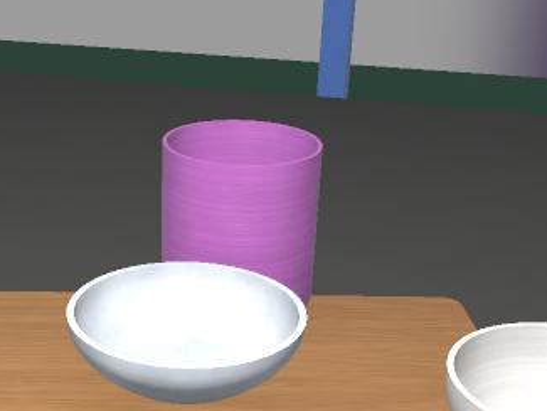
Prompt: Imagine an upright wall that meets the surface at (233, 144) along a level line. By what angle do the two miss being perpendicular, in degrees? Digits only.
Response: 90

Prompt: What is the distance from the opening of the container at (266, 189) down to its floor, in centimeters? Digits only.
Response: 10.5

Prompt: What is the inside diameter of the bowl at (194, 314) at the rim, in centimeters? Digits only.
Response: 13.0

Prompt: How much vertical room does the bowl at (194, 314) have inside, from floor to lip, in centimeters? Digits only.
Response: 3.8

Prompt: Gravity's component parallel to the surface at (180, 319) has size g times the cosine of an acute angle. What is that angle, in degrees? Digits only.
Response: 50

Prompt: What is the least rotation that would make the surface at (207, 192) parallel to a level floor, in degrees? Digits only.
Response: 90

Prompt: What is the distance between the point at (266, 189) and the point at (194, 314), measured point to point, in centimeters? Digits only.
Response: 9.1

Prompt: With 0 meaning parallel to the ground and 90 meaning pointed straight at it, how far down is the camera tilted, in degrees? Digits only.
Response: 20

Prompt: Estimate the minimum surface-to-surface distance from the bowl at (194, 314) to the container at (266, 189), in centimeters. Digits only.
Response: 0.6

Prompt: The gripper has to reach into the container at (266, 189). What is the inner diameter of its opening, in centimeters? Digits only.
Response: 10.1

